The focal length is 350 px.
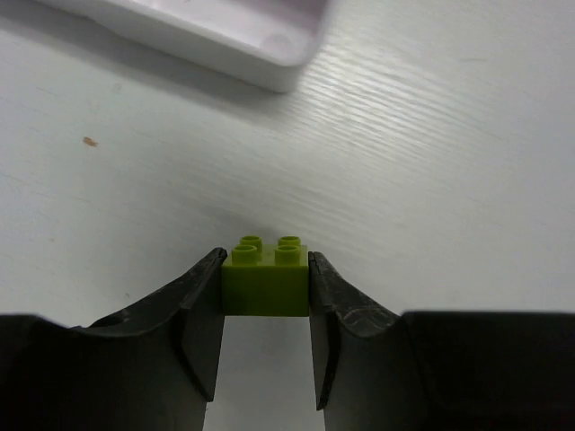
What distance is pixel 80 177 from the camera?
173 mm

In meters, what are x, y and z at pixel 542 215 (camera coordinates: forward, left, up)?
(0.174, -0.131, 0.002)

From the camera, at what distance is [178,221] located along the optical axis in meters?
0.177

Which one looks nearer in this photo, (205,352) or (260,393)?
(205,352)

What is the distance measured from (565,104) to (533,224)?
5.8 cm

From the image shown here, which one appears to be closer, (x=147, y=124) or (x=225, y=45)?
(x=225, y=45)

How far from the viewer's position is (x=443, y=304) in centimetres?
18.5

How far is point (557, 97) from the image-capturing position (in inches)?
6.40

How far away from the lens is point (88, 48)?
0.525 ft

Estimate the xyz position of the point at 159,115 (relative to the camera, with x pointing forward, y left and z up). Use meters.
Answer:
(0.166, 0.057, 0.049)

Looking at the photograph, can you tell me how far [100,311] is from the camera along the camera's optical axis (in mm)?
187

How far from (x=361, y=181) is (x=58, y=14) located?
0.520 feet

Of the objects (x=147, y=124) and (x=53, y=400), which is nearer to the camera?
(x=53, y=400)

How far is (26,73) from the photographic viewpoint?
0.534ft

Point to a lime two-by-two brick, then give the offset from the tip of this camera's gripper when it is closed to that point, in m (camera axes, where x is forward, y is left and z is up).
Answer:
[266, 285], offset (-0.023, 0.000, -0.007)

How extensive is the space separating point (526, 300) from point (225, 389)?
0.553 ft

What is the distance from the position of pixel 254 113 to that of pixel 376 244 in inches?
3.47

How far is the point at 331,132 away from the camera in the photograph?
16.7cm
